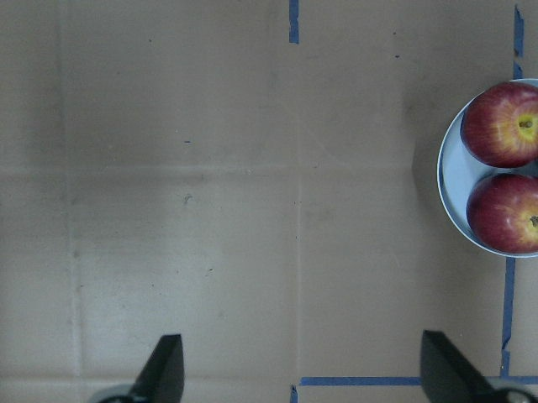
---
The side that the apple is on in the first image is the right.
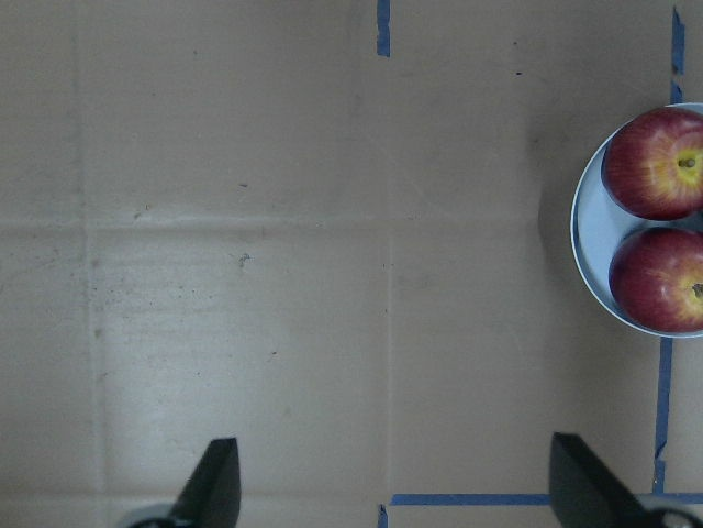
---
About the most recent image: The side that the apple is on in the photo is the right.
